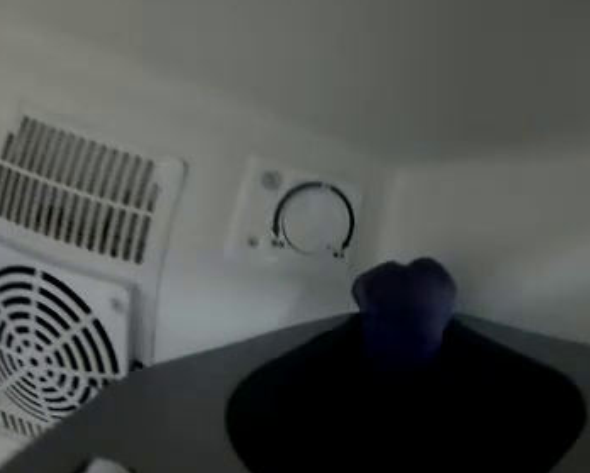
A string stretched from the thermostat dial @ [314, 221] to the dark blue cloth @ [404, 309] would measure 6 cm.
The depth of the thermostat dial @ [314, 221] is 13 cm.
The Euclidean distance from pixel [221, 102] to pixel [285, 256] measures 7 cm.
